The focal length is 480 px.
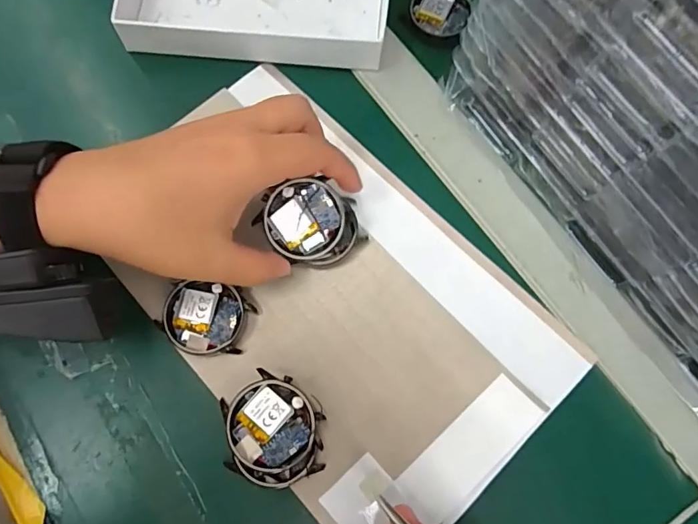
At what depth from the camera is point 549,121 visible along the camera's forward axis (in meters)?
0.271

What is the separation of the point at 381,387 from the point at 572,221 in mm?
148

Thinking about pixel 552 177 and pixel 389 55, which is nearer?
pixel 552 177

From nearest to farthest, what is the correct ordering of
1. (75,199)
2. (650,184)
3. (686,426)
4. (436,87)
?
(75,199), (650,184), (686,426), (436,87)

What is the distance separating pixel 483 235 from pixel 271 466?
0.595ft

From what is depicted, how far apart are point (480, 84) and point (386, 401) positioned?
0.193 meters

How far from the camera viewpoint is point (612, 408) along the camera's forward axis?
0.893ft

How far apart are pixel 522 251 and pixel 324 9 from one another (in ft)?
0.700

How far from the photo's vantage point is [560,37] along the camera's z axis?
243 millimetres

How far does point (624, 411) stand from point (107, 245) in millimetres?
283

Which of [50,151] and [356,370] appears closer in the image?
[50,151]

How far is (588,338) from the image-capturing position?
281 millimetres

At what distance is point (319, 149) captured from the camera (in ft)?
0.798

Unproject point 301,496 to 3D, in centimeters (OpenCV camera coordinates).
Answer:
(-2.6, 12.4, 24.5)

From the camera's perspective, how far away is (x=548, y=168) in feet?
0.941

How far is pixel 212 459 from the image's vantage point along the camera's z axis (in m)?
0.326

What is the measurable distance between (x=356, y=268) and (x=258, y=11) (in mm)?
198

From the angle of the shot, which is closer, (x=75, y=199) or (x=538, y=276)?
(x=75, y=199)

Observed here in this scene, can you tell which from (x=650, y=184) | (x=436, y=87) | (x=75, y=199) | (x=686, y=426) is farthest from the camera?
(x=436, y=87)

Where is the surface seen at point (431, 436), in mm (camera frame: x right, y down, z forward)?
(44, 96, 259)

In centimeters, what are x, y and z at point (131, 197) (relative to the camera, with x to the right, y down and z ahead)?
(-9.6, -2.8, 20.3)

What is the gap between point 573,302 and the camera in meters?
0.287

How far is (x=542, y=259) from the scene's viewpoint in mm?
296
